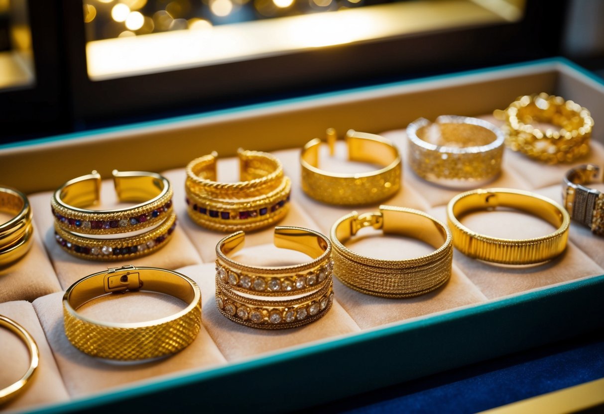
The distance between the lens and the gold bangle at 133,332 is 58.0 centimeters.
